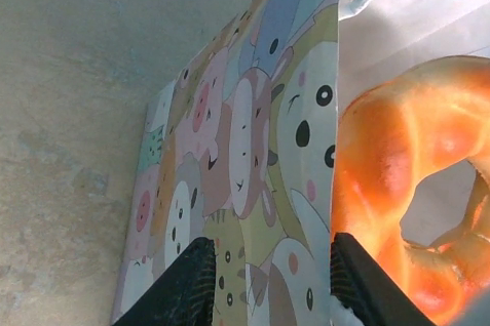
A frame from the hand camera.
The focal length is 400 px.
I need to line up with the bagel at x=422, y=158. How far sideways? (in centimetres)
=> right by 4.6 centimetres
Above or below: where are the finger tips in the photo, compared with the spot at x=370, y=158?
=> below
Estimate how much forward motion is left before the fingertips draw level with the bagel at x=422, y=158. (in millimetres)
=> 33 millimetres
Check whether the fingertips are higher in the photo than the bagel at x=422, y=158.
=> no
